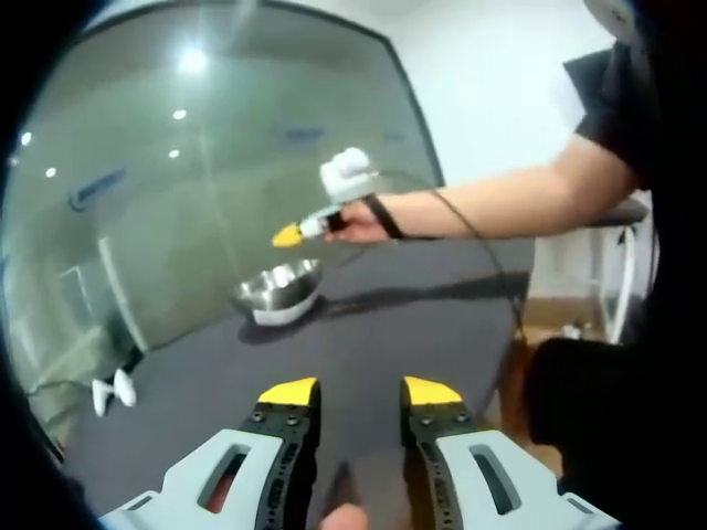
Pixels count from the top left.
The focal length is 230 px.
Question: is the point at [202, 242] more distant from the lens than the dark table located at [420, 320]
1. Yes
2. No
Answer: 1. Yes

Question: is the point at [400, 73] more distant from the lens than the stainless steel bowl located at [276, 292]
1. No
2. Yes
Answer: 2. Yes

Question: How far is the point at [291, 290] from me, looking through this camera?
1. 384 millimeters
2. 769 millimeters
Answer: 1. 384 millimeters

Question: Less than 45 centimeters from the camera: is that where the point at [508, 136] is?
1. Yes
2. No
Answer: 2. No

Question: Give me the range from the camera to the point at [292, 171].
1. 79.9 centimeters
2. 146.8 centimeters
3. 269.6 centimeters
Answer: 1. 79.9 centimeters

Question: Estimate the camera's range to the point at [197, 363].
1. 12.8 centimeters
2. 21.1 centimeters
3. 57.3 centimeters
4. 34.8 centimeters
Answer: 4. 34.8 centimeters

